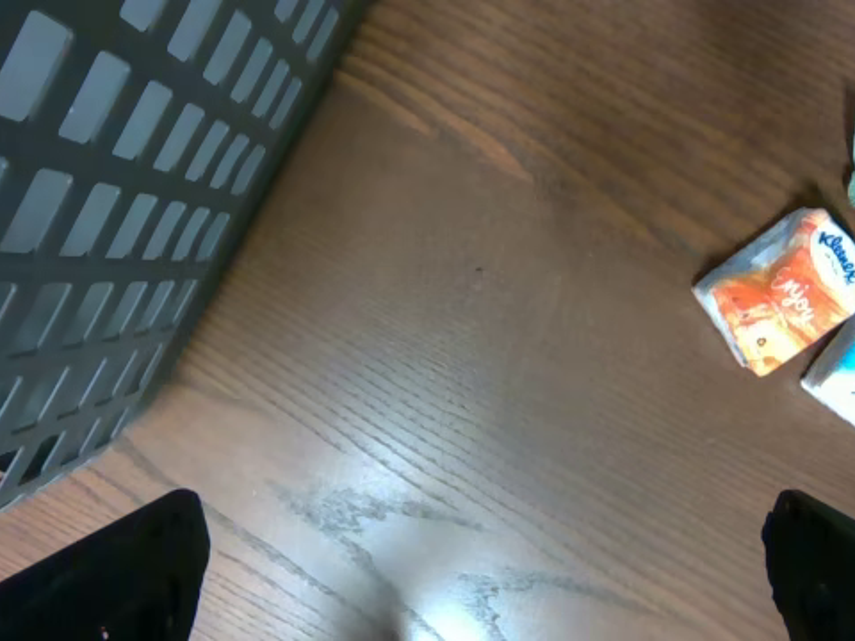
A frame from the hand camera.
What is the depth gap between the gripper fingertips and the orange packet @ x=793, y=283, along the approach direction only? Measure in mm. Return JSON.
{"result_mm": 182}
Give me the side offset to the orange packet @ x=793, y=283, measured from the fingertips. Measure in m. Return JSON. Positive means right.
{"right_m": 0.149}
